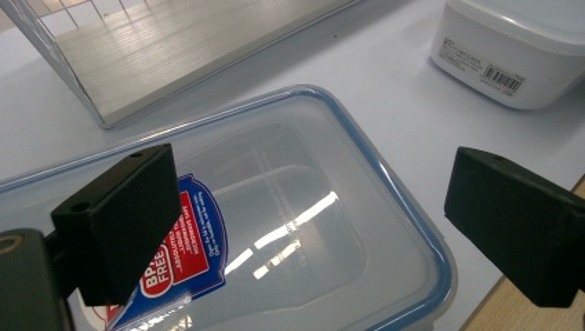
Given the spot at pixel (483, 46) and the spot at pixel (222, 301), return the one closer to the camera. -> The spot at pixel (222, 301).
i need the depth for the spot at pixel (10, 188)
Round it. Write numbers in words. -> Nine inches.
Depth of the spot at pixel (540, 95) from the viewer? Round it. Write numbers in words. -> Nine inches.
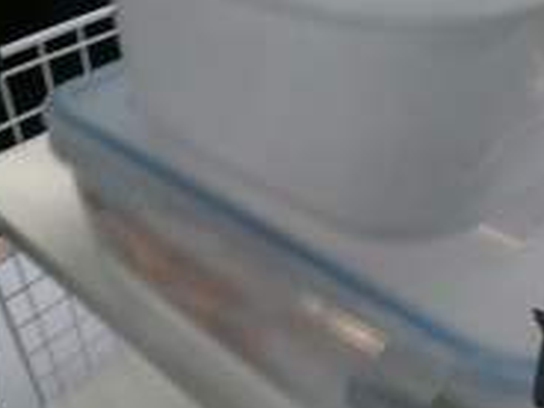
Given the spot at pixel (338, 249) and the spot at pixel (409, 39), return the one closer to the camera. -> The spot at pixel (409, 39).
i need the depth for the spot at pixel (238, 181)
Round it. Write numbers in words. -> Seven inches.
Depth of the spot at pixel (72, 1) from the viewer? Round it. Write numbers in words. -> Fifty-four inches.
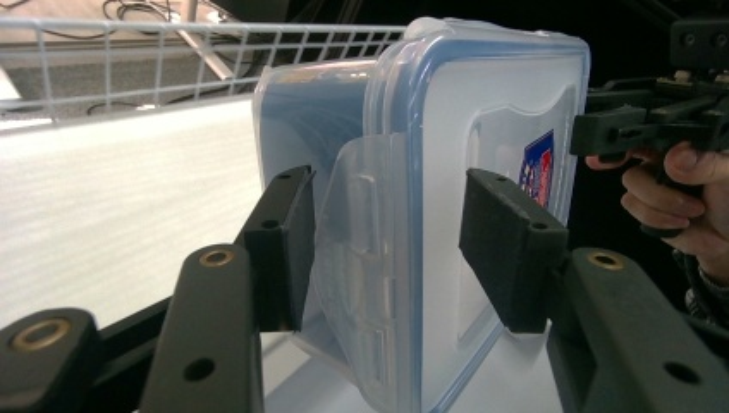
Given the spot at pixel (575, 396) and the spot at pixel (379, 295), return the one closer to the camera. -> The spot at pixel (575, 396).
i need the depth for the spot at pixel (18, 279)
Round it. Write numbers in words. -> Twelve inches.
Depth of the spot at pixel (398, 245) from the viewer? Round it. Write numbers in words. -> Four inches.
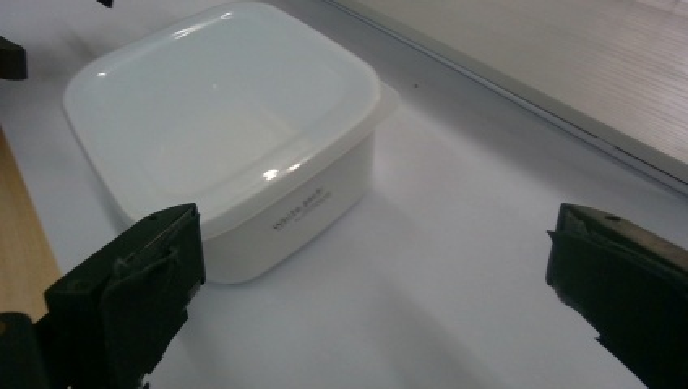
Given the spot at pixel (614, 36) and the spot at pixel (331, 156), return the one closer to the camera. -> The spot at pixel (331, 156).
i need the depth for the spot at pixel (361, 47)
Round it. Write numbers in words. -> Eleven inches.
Depth of the spot at pixel (562, 323) from the viewer? Round it. Write numbers in words. -> Six inches.
